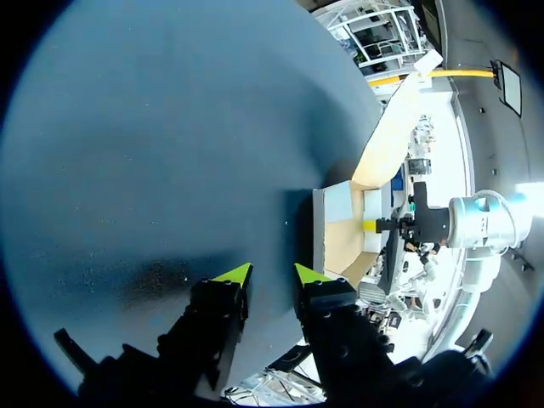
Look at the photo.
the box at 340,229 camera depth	252 millimetres
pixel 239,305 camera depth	72 millimetres
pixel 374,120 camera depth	514 millimetres
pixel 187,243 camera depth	103 millimetres
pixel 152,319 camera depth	77 millimetres
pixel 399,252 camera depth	1237 millimetres
